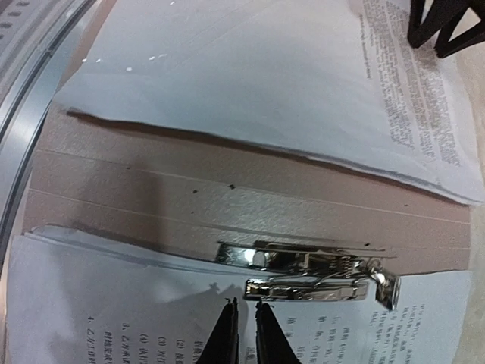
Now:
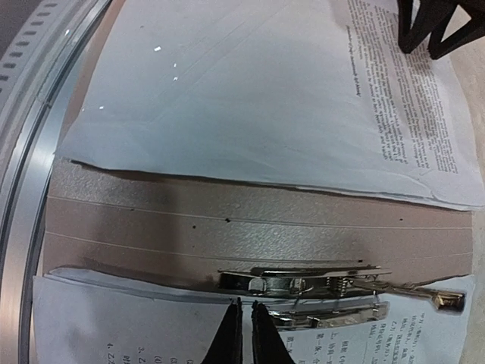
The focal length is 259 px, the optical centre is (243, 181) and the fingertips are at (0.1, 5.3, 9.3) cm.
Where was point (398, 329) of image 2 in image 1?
[399, 319]
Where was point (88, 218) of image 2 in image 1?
[78, 174]
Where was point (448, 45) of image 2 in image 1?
[455, 44]
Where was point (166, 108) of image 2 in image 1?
[175, 65]
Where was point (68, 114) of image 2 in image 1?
[71, 63]
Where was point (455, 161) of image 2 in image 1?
[457, 154]
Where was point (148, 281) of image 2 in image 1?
[142, 246]
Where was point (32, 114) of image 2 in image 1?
[31, 60]
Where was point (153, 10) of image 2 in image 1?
out of view
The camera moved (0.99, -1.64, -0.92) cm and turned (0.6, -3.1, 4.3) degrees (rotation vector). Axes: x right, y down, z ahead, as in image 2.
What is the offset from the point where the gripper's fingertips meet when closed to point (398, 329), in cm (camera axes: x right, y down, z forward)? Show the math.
Same point in image 1: (399, 319)
Lens distortion: noticeable, but triangulation still works here
With the camera's turn undone = (399, 319) rotated by (-0.6, 3.1, -4.3) degrees = (430, 314)
Parallax in x = 430 − 398 = 32 px
Pixels from centre = 430 − 243 = 187 px
Depth = (focal length × move right − pixels from centre × move ahead) / parallax = (259 × 0.99 − 187 × (-0.92)) / 32 = (256.41 − (-172.04)) / 32 = 428.45 / 32 = 13.4 cm
Right of the camera ≈ 10.6 cm
Down from the camera ≈ 10.1 cm
From the fingertips = (right, down, depth) − fingertips = (10.6, 10.1, 13.4) − (0.1, 5.3, 9.3) = (10.5, 4.8, 4.1) cm
Would the fingertips close on that exact spot? no
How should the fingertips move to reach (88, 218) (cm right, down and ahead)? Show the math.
Same point in image 1: (78, 174)
Lens distortion: too large to triangulate
Depth ≈ 12.5 cm
Right of the camera ≈ -8.6 cm
Down from the camera ≈ 2.0 cm
From the fingertips = (right, down, depth) − fingertips = (-8.6, 2.0, 12.5) − (0.1, 5.3, 9.3) = (-8.7, -3.3, 3.2) cm
Would the fingertips close on that exact spot? no
